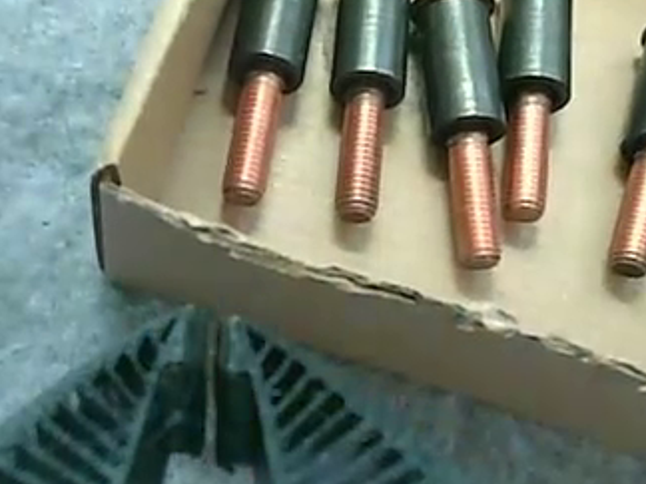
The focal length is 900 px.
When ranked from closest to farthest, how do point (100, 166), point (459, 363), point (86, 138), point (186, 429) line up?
point (186, 429) → point (100, 166) → point (459, 363) → point (86, 138)

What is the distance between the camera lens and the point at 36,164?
19.6 centimetres

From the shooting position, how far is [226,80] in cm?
21.1

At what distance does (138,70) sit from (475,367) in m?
0.082

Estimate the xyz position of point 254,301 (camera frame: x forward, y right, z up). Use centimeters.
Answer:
(16.8, -1.3, -1.1)

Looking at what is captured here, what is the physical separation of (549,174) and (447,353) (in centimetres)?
7.2

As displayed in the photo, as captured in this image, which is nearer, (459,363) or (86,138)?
(459,363)

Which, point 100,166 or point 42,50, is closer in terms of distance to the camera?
point 100,166

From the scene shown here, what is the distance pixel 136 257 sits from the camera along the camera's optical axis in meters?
0.168

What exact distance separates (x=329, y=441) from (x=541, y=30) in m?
0.143

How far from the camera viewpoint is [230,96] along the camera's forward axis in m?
0.210

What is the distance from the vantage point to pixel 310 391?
4.48 inches

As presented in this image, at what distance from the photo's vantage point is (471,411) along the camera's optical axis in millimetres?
196

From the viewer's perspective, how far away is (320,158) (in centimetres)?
20.9

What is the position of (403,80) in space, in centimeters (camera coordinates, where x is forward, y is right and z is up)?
(20.4, 1.8, 3.7)

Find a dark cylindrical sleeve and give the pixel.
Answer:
(457, 66)

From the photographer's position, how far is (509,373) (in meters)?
0.169

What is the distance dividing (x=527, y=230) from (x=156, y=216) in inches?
4.02
